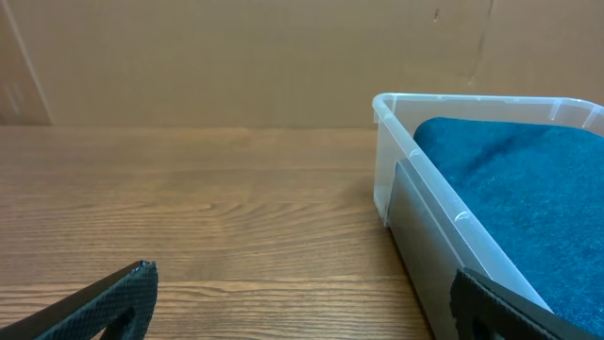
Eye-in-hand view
How far away does the point at (303, 213) sit from the point where this was shot? Use inches. 15.2 inches
Let me know the depth of the point at (263, 172). Use inches. 18.4 inches
I'd like the distance from the camera to the point at (67, 251). Use inches. 12.5 inches
Quick check: how far is the point at (67, 251) from the point at (516, 71)? Use inches. 30.7 inches
